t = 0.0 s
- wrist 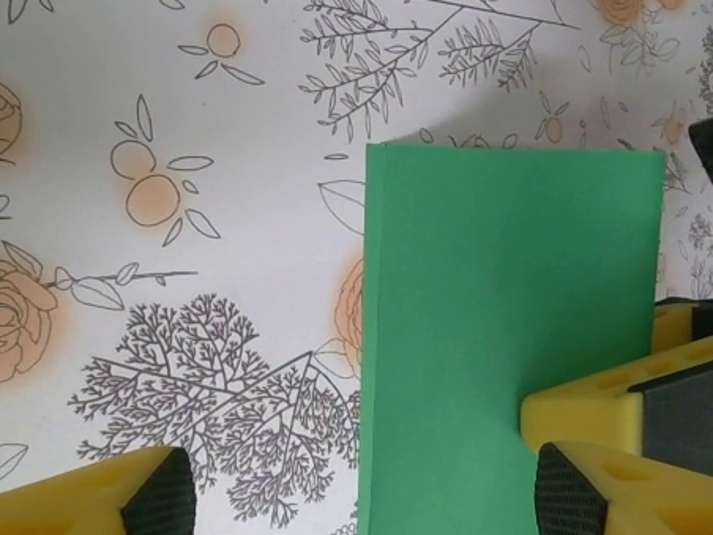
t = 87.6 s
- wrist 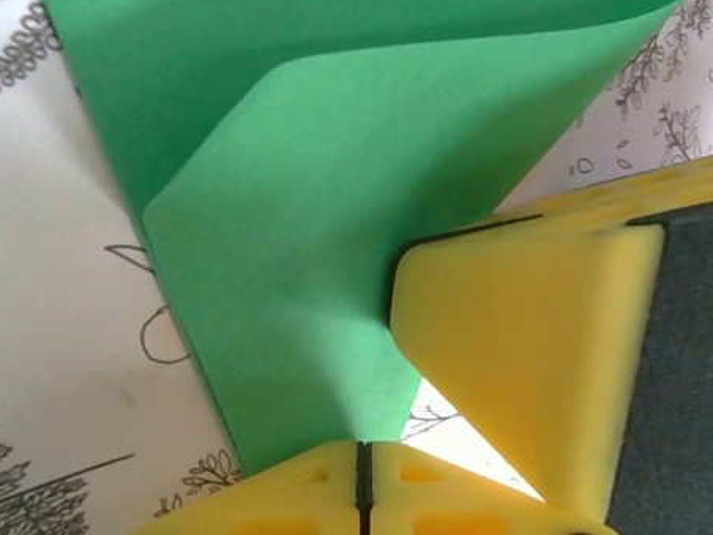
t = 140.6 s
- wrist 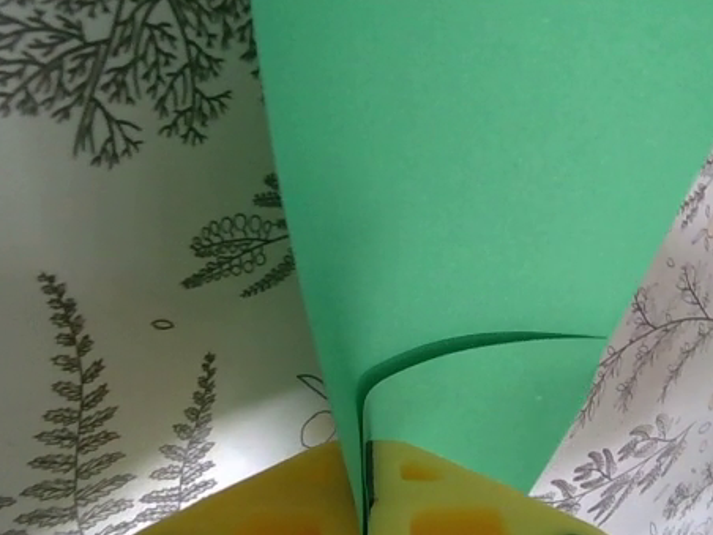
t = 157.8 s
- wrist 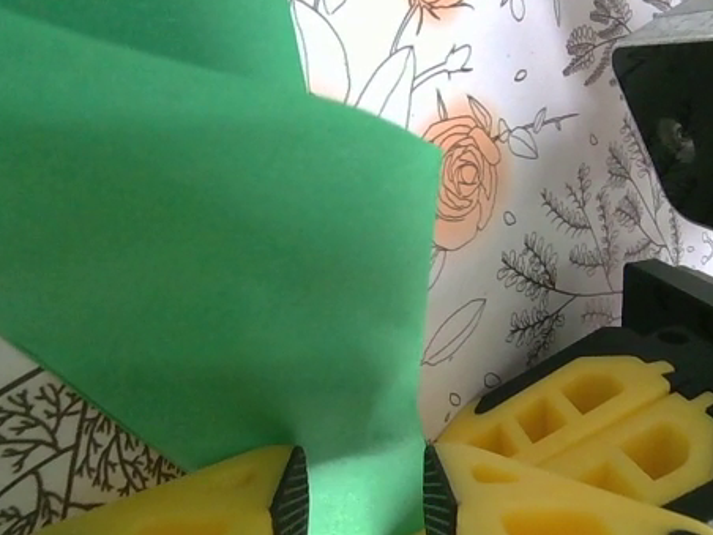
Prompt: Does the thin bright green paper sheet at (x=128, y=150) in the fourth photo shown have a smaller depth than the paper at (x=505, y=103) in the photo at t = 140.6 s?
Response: yes

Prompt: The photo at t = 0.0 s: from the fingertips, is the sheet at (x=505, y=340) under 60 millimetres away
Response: no

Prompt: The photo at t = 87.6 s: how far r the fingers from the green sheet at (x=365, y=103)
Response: roughly 55 millimetres

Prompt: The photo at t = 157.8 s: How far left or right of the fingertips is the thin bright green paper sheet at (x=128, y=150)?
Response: left: 28 millimetres

